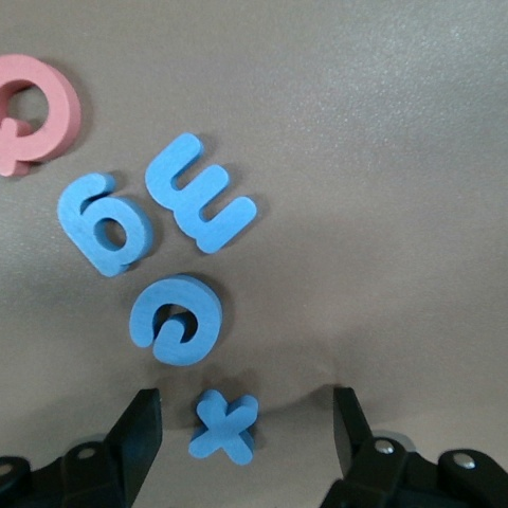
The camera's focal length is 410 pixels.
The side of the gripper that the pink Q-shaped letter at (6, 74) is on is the left.
